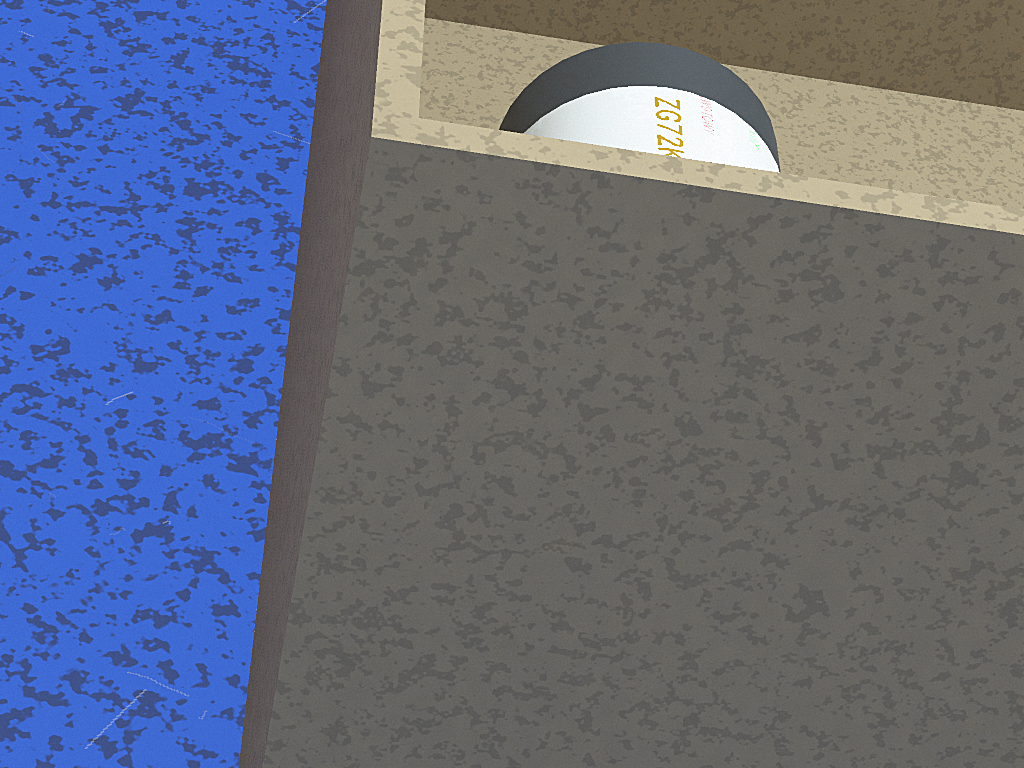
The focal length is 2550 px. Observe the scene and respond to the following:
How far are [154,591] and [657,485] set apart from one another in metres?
0.179

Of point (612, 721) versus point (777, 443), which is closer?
point (777, 443)

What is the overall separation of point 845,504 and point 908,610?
0.057ft

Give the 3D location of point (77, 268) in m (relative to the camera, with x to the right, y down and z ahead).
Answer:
(-0.083, -0.022, 0.483)

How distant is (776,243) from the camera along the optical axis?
0.241m

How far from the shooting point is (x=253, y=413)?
0.461 m

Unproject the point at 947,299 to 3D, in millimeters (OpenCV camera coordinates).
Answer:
(42, -8, 245)

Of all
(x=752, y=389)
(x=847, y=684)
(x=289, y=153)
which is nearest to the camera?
(x=752, y=389)

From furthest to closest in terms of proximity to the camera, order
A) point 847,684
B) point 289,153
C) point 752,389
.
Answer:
point 289,153 > point 847,684 > point 752,389

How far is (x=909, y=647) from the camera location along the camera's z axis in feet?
0.904

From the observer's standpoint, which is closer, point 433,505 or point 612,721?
point 433,505

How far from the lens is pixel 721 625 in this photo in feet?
0.898

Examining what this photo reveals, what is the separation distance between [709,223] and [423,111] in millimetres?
306

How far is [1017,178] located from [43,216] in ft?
0.701

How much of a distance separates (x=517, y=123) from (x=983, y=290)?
236 millimetres

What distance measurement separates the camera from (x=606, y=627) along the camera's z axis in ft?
0.898

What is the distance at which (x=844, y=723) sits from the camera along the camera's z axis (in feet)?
0.929

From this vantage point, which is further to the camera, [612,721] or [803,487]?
[612,721]

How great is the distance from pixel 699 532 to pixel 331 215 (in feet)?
0.254

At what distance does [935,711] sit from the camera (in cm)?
28.2

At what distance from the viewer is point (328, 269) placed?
30.1 centimetres

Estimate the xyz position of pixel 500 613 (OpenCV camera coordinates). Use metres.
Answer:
(-0.001, 0.025, 0.273)

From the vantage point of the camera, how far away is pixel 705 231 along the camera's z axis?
0.240 meters
